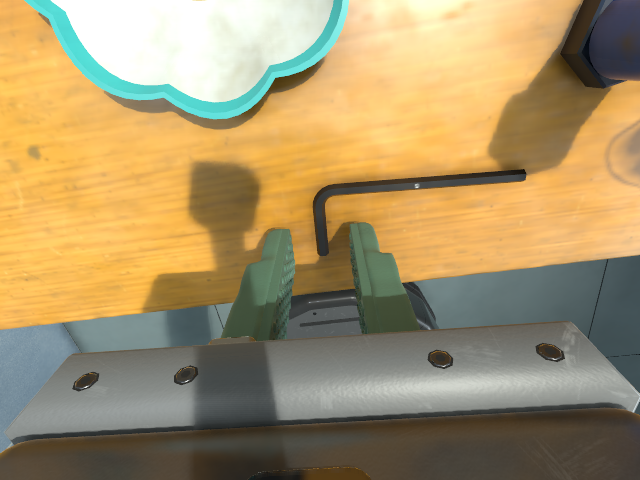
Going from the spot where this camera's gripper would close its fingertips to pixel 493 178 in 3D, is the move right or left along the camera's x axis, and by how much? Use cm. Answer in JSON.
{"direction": "right", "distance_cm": 7.6}

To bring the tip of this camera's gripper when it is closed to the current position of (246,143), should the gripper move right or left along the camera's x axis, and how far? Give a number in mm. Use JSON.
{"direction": "left", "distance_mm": 33}

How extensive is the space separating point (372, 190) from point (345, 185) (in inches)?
0.49

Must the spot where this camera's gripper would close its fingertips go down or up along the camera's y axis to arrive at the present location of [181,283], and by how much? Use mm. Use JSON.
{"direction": "down", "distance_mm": 21}

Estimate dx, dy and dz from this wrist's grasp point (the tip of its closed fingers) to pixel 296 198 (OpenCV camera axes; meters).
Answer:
(-0.012, -0.022, 0.003)

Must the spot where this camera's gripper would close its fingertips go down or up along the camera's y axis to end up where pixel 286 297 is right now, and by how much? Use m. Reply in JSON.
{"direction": "down", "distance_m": 0.019}

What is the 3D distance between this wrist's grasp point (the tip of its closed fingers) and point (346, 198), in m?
0.025

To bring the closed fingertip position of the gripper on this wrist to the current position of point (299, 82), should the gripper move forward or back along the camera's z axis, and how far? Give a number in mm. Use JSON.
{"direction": "back", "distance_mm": 21}

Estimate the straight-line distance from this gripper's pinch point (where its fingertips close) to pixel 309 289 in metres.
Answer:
0.037

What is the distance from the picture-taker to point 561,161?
156 mm

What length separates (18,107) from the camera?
15.0cm

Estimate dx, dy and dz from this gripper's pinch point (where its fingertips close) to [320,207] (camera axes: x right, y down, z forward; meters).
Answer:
(0.000, -0.017, -0.001)

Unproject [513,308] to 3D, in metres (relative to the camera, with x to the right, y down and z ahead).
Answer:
(0.616, 0.218, 1.119)

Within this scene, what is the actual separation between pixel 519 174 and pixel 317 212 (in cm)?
9.0

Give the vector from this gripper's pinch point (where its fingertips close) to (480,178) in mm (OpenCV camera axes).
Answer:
(70, -29, -9)

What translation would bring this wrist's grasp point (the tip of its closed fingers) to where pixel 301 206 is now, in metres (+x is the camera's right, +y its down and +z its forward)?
(-0.010, -0.018, 0.005)

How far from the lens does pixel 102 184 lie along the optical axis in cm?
16.6

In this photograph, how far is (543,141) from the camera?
152mm

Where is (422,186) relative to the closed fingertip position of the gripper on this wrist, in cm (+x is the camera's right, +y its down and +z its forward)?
(4.5, -2.6, -0.7)
